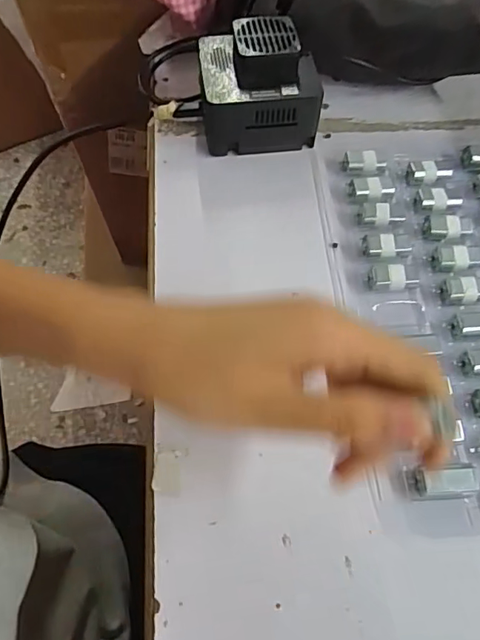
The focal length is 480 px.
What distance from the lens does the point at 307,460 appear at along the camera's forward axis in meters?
0.247

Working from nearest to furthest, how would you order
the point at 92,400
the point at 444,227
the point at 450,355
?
1. the point at 450,355
2. the point at 444,227
3. the point at 92,400

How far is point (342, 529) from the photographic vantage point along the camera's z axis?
0.234 metres

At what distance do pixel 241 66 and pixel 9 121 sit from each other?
3.874ft

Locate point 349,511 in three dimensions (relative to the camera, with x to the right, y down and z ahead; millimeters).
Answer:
(54, 95, 238)

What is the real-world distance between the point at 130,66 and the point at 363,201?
0.278m

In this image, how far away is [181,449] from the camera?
25.0 cm

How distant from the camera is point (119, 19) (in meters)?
0.412

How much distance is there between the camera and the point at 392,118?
370 mm

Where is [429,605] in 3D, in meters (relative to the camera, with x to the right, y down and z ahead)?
(0.087, 0.131, 0.219)

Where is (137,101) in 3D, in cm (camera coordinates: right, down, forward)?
(-10.2, -21.9, 48.4)

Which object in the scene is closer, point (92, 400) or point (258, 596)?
point (258, 596)

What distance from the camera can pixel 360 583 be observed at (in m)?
0.224

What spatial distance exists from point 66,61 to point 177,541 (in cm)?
43.3

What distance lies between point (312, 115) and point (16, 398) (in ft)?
3.054

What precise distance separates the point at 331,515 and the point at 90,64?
441 mm

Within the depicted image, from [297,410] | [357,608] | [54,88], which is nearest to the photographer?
[297,410]

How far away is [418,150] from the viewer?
0.345 metres

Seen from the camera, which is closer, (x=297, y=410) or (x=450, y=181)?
(x=297, y=410)

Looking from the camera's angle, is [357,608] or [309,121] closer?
[357,608]

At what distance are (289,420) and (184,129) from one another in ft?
0.880

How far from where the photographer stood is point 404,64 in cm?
35.4

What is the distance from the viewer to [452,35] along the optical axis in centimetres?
33.3
